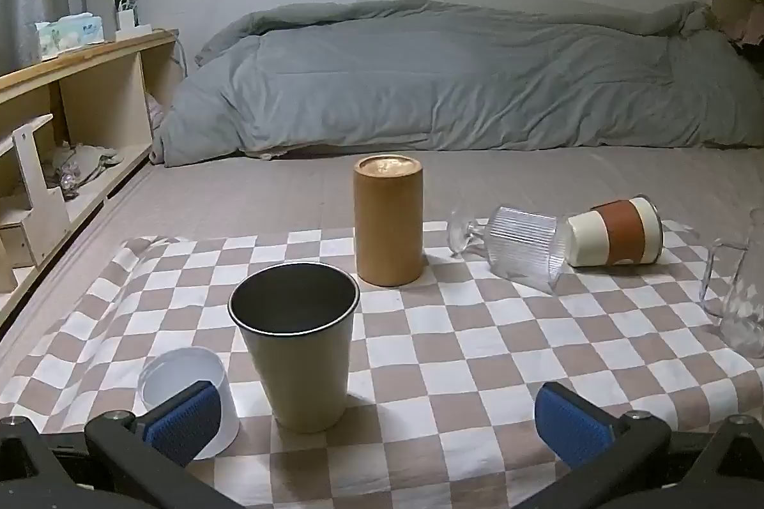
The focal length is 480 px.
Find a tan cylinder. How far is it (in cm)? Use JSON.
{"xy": [387, 181], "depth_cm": 43.0}
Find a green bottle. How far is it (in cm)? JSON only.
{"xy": [124, 0], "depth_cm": 107.7}
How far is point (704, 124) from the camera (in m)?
1.10
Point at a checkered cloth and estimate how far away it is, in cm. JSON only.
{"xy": [451, 354], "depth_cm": 38.9}
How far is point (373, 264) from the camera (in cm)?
47.5
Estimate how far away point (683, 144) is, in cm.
112.6
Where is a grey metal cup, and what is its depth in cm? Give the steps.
Position in the image: (291, 314)
Opposite edges: (278, 265), (343, 412)
Apparent size = sqrt((343 - 278)^2 + (412 - 265)^2) = 161 px
True size: about 11.2 cm
Depth = focal length * true size / apparent size = 480 * 11.2 / 161 = 33.4 cm
